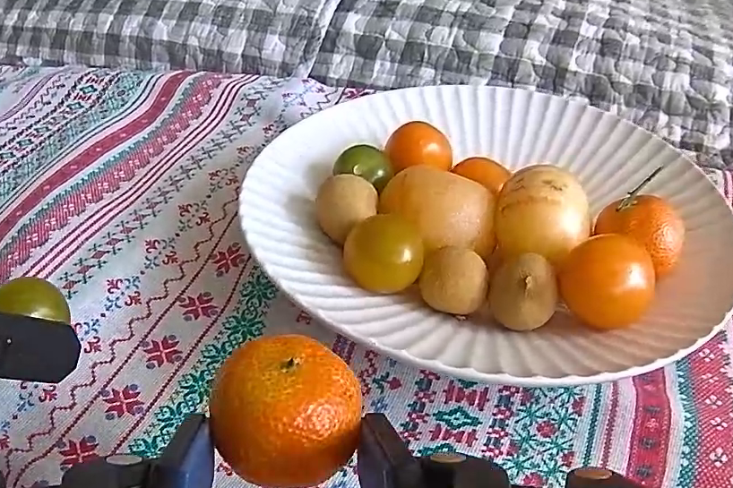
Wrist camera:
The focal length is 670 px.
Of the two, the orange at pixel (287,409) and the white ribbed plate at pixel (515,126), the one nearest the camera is the orange.
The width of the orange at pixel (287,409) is 3.1 centimeters.
